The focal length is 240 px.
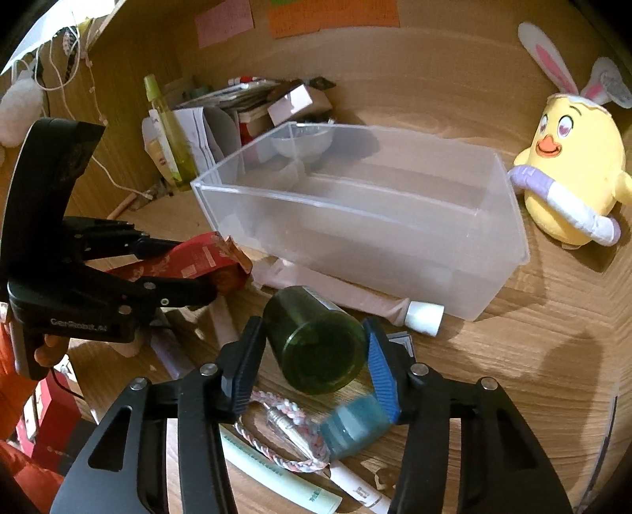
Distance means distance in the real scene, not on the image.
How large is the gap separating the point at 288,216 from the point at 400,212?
0.441 ft

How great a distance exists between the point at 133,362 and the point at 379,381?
20.5cm

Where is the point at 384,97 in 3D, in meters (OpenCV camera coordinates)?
(0.108, -0.242, 0.287)

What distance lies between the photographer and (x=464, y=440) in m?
0.051

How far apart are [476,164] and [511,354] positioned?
185 mm

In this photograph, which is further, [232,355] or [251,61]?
[251,61]

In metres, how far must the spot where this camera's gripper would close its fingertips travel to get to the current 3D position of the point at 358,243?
0.061

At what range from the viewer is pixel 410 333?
15.3cm

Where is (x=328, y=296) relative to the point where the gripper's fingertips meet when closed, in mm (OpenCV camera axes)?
(12, -12, 45)

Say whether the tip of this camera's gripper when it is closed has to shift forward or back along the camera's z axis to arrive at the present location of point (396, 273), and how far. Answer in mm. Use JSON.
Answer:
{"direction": "forward", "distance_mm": 25}

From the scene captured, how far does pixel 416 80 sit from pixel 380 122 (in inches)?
3.68

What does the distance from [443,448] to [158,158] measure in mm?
485

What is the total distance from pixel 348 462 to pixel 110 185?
1.790ft

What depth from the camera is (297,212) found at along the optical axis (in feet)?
0.518

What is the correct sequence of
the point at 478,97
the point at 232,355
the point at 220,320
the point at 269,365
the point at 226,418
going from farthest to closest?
the point at 478,97 → the point at 220,320 → the point at 269,365 → the point at 232,355 → the point at 226,418

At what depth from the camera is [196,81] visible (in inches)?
15.08

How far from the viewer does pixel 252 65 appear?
0.324 metres

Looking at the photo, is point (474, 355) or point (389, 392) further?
point (474, 355)

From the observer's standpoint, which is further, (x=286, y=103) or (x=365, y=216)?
(x=286, y=103)

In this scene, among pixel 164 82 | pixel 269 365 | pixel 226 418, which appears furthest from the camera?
pixel 164 82

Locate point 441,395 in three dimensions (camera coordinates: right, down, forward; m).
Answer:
(0.041, 0.041, 0.060)

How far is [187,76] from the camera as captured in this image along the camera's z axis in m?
0.377

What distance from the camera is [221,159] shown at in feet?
1.046

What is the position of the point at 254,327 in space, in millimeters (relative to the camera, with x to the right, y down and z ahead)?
(-25, 29, 105)

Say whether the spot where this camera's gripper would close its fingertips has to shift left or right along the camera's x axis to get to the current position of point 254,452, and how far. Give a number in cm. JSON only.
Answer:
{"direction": "left", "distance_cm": 3.3}

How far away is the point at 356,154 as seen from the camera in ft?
0.868

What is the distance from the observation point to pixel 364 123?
333 mm
